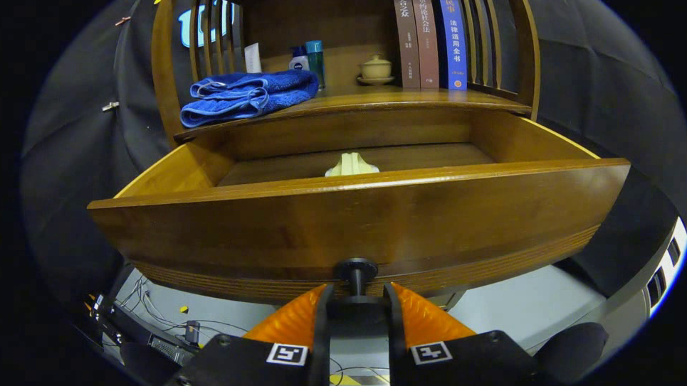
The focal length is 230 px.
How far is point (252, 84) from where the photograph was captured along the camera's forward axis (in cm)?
27.3

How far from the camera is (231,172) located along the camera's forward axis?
0.397m

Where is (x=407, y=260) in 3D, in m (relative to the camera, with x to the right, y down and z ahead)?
(0.039, 0.048, 0.133)

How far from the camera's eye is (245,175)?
374 mm

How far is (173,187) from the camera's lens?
0.255m

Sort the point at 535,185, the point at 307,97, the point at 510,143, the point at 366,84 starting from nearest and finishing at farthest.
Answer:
the point at 535,185 → the point at 510,143 → the point at 307,97 → the point at 366,84

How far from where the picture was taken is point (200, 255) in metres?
0.141

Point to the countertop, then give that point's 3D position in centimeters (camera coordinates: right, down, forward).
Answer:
(391,99), at (5.9, -13.7, 27.0)

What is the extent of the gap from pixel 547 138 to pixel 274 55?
62.1cm

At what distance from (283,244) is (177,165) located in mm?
255

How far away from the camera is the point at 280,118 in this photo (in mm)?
266

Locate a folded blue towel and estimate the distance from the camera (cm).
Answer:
(248, 95), 25.8 cm

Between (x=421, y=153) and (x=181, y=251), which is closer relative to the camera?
(x=181, y=251)

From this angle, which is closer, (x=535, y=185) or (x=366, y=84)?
(x=535, y=185)

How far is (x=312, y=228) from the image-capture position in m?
0.120

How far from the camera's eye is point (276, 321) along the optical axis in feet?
0.305

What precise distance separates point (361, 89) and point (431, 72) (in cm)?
14.4

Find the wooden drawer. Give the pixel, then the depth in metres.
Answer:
(355, 217), 0.115 metres

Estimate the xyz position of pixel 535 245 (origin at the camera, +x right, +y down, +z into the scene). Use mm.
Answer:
(144, 47, 128)

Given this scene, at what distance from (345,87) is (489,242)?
463 millimetres
